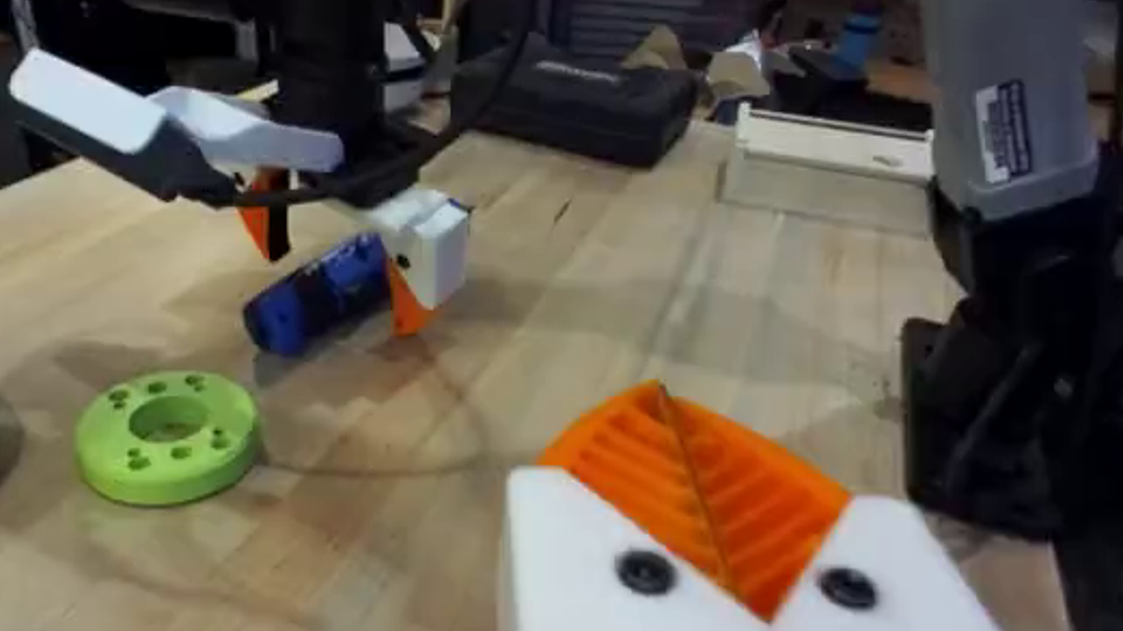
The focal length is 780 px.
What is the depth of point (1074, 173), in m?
0.360
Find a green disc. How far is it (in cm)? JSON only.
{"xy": [167, 438], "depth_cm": 40.9}
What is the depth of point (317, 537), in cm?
36.8
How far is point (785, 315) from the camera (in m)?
0.568
